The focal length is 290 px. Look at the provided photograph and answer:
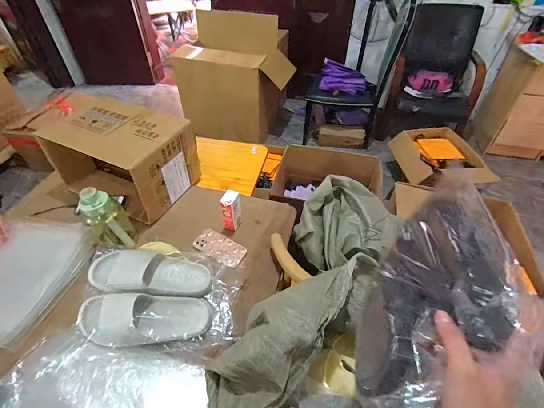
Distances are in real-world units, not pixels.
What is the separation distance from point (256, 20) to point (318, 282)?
1.892 meters

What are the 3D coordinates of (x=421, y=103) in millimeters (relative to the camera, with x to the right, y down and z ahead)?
(1008, -679, 1978)

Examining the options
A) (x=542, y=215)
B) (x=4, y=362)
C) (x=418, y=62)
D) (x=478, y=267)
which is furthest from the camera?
(x=418, y=62)

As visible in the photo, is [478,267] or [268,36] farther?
[268,36]

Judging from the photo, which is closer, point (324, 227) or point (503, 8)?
point (324, 227)

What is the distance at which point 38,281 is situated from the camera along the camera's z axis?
0.812m

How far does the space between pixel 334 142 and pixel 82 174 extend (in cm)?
159.2

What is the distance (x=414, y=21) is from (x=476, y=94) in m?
0.593

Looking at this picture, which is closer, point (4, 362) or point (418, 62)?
point (4, 362)

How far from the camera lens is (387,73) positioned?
174.5cm

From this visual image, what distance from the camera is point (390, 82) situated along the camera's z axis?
1985 mm

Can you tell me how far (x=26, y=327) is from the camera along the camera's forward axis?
721mm

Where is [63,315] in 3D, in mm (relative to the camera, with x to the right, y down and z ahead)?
(-525, 281, 738)

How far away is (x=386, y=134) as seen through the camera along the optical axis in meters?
2.175

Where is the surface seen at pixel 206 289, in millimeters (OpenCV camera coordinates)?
(-170, 220, 759)

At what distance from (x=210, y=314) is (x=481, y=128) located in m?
2.219

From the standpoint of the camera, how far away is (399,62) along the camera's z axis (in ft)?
6.253

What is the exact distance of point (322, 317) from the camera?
1.870 ft

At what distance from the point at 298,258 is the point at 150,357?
51.3 cm

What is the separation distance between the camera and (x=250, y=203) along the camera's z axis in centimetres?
101.5

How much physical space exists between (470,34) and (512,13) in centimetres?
26.5

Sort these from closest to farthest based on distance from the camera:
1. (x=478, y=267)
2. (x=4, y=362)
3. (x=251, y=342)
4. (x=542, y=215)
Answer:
1. (x=251, y=342)
2. (x=4, y=362)
3. (x=478, y=267)
4. (x=542, y=215)

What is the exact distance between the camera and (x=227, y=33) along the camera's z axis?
2.015m
